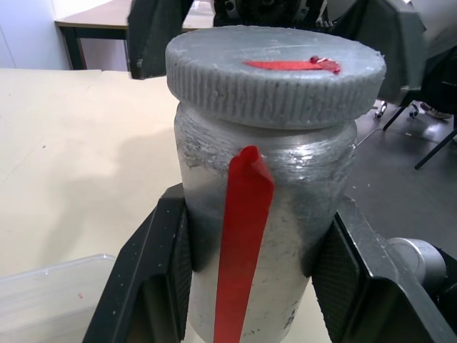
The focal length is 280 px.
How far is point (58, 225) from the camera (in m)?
0.286
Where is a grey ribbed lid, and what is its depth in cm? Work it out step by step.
Location: (210, 78)
Opposite edges: (166, 70), (380, 85)
Apparent size = sqrt((380 - 166)^2 + (85 - 70)^2) = 215 px
Real size ≈ 4.5 cm
Depth = focal length * real size / apparent size = 280 * 4.5 / 215 = 5.9 cm
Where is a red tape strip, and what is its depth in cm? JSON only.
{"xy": [235, 242], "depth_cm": 6.5}
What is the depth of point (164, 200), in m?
0.076
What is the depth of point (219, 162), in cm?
6.0
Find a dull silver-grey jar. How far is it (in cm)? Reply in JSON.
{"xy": [297, 114], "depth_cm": 5.3}
